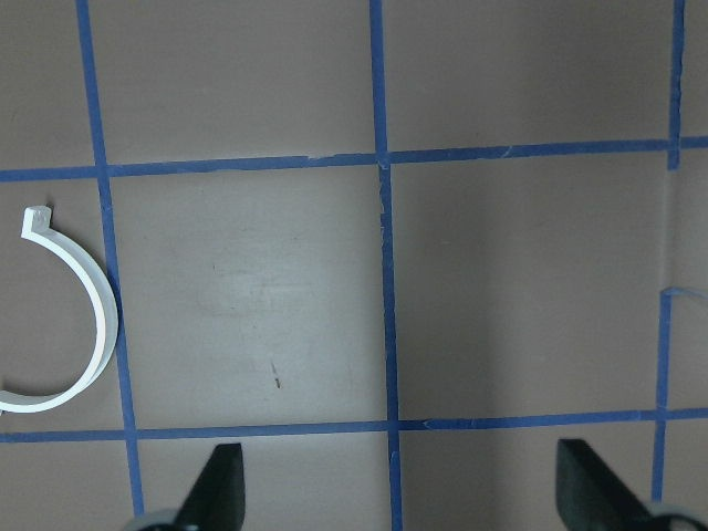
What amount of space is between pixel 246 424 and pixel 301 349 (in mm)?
88

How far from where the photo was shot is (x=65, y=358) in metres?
0.462

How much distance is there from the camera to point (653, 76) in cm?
41.8

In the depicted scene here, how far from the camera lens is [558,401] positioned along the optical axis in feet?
1.513

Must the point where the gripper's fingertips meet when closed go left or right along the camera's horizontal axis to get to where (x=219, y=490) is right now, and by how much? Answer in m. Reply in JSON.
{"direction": "left", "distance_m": 0.045}

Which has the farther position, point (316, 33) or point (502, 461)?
point (502, 461)

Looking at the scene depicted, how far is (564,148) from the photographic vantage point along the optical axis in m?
0.428

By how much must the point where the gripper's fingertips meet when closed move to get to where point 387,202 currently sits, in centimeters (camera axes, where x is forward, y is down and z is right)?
(27.7, -11.3, 1.4)

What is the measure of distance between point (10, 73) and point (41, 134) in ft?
0.179

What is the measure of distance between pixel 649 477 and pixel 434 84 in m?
0.404

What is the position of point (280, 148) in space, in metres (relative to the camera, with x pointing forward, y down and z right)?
(0.432, -0.100, -0.064)

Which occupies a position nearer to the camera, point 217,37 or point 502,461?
point 217,37

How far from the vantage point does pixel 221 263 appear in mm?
447

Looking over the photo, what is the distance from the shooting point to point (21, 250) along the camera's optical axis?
44.7 centimetres

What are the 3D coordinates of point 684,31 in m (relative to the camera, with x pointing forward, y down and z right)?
(0.413, -0.191, 0.265)

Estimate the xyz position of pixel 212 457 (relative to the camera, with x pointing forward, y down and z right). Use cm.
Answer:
(13.6, 5.0, -3.8)

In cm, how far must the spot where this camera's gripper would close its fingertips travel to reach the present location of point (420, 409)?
31.6

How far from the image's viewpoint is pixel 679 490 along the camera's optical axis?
18.59 inches

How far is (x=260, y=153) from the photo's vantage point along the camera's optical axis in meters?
0.432

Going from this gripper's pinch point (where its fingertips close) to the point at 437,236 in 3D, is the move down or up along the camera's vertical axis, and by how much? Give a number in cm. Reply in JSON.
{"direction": "up", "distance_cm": 8.4}

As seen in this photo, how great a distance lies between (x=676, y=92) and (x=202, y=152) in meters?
0.395

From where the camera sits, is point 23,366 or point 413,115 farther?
point 23,366

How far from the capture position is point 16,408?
443 millimetres

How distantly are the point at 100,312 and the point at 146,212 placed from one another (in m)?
0.092

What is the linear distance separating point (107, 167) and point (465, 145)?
303mm
